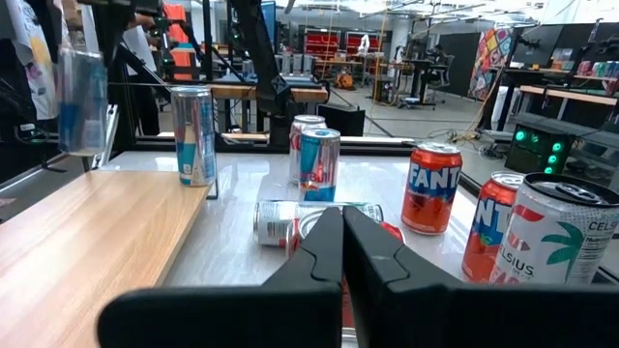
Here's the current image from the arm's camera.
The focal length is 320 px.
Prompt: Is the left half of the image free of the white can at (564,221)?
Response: yes

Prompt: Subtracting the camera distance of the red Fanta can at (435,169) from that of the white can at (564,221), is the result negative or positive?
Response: negative

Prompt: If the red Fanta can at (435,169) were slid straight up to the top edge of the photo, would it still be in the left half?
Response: no

